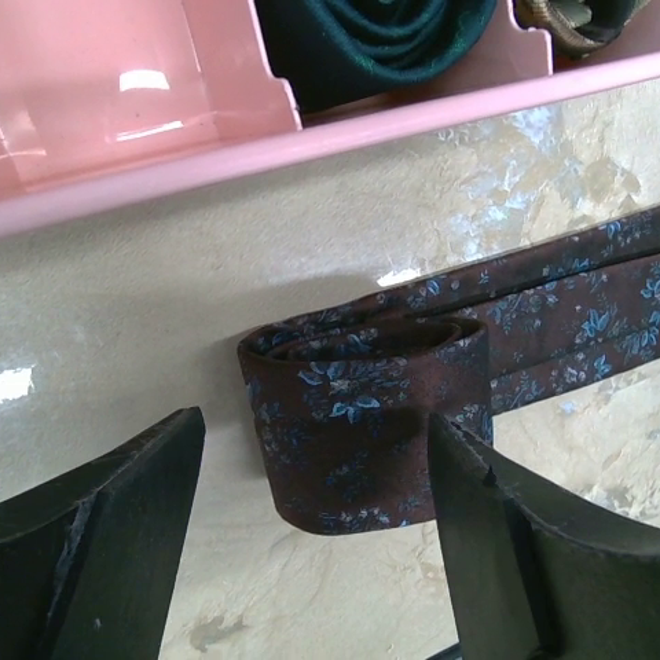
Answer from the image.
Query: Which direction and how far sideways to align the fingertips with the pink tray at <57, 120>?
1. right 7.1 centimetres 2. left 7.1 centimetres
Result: 2. left 7.1 centimetres
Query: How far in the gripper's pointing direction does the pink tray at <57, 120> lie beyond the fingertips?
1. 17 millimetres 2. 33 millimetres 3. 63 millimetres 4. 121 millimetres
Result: 3. 63 millimetres
